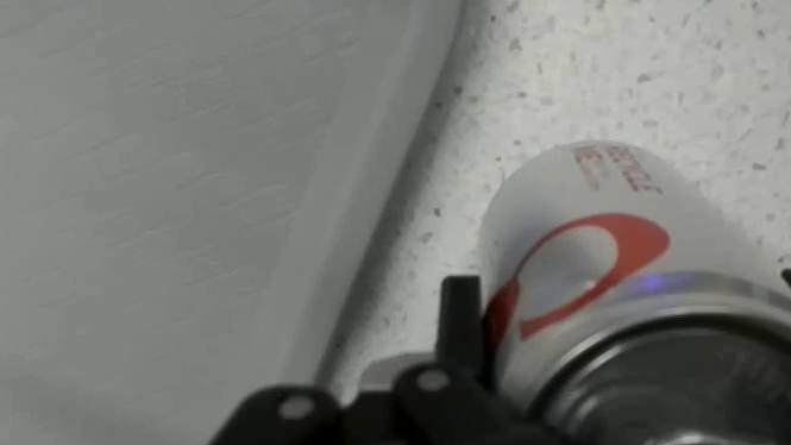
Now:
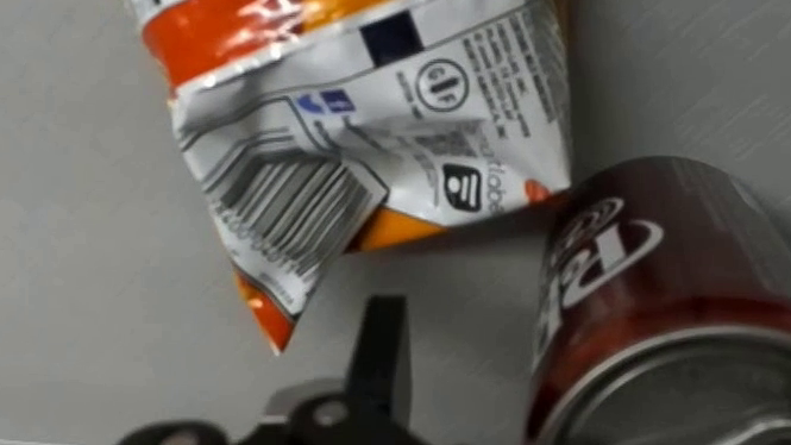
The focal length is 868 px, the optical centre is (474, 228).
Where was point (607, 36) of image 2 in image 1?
out of view
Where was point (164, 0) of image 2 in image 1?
out of view
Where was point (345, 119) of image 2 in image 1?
out of view
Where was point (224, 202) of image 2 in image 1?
out of view
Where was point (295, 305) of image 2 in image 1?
out of view
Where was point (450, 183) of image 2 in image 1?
out of view
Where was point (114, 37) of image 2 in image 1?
out of view
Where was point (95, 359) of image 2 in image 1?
out of view
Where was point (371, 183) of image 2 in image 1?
out of view
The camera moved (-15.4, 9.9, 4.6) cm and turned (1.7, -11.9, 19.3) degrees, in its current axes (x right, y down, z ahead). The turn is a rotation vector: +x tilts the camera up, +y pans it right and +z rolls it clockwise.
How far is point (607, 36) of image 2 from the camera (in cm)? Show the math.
Match in image 1: out of view, so can't triangulate
Depth by eye ≈ 20.8 cm
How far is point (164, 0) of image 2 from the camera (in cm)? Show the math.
Match in image 1: out of view, so can't triangulate
Depth by eye ≈ 15.5 cm
